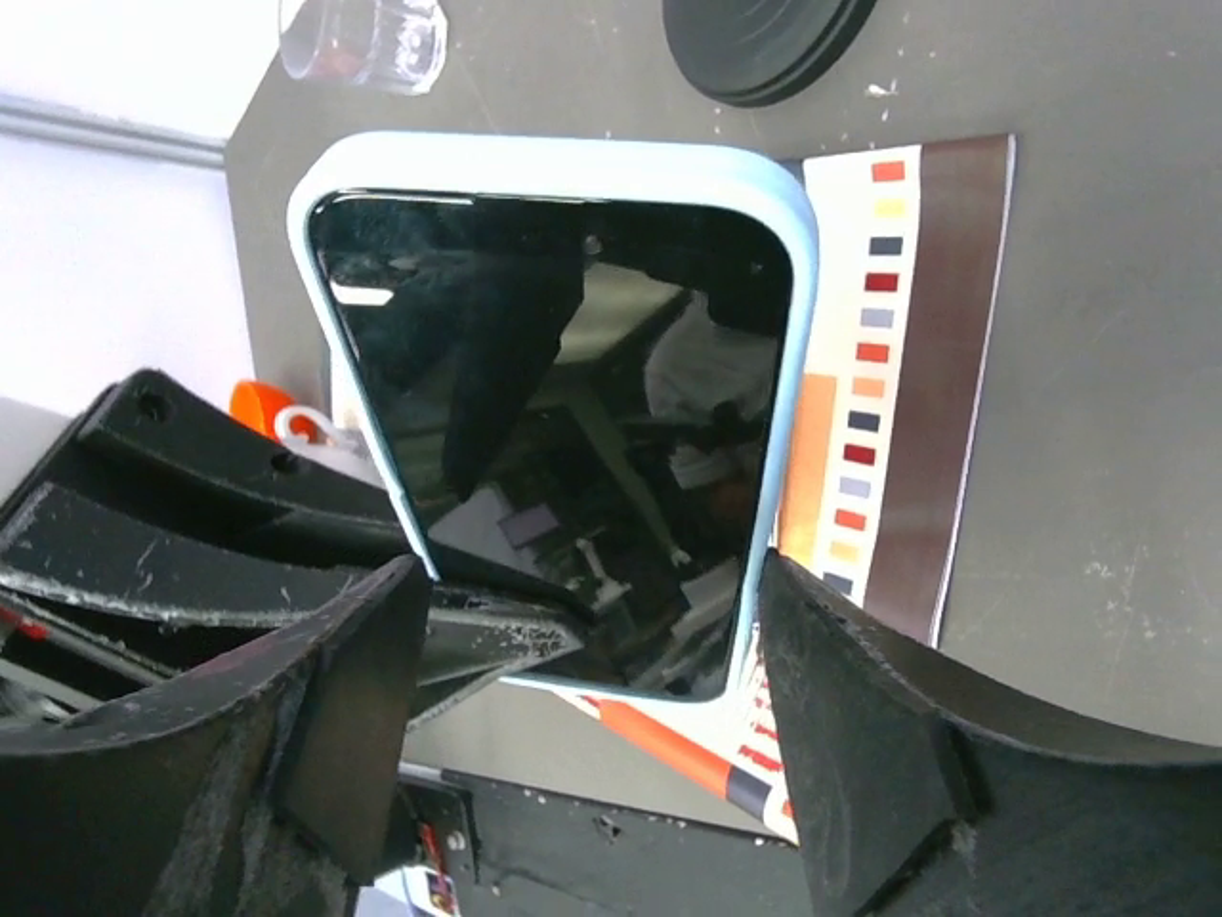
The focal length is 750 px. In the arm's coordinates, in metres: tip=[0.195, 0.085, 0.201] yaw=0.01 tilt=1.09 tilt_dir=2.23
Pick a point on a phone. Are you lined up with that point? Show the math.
Phone: pixel (566, 323)
Going straight down, the gripper lands at: (620, 561)
Gap right in the picture ≈ 0.021 m, ignoring height (the point only appears left of the landing spot because of the viewpoint)
Gap up in the picture ≈ 0.045 m
Picture right, in the arm's axes = (cos(yaw), sin(yaw)) = (cos(0.01), sin(0.01)) = (1.000, 0.010)
Picture up, in the arm's axes = (-sin(yaw), cos(yaw)) = (-0.010, 1.000)
Move = gap right × picture right + gap up × picture up = 0.021 × (1.000, 0.010) + 0.045 × (-0.010, 1.000) = (0.021, 0.045) m
New position = tip + move = (0.195, 0.085) + (0.021, 0.045) = (0.216, 0.130) m
Distance to move = √(0.021² + 0.045²) = 0.050 m
Lined up (within 0.02 m)? 0.050 ≥ 0.02, so no
